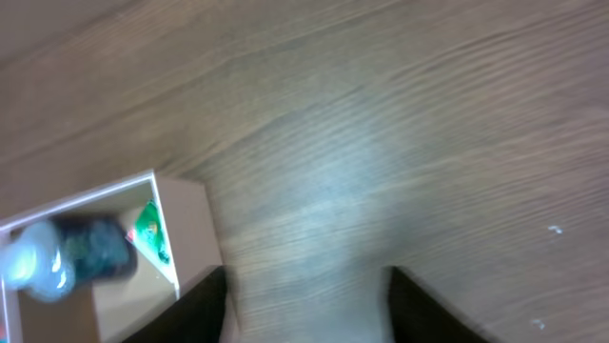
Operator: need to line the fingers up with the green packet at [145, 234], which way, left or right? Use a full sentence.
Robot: Measured against the claw, the green packet at [145, 234] lies left.
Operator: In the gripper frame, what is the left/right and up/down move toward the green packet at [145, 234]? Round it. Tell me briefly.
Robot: It's 19cm left and 15cm down.
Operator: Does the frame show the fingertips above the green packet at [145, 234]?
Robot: No.
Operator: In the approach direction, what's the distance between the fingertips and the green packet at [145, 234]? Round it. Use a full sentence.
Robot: In the pointing direction, the distance still to close between the jaws and the green packet at [145, 234] is 23cm.
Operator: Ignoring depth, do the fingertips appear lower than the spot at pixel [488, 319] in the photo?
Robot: No.
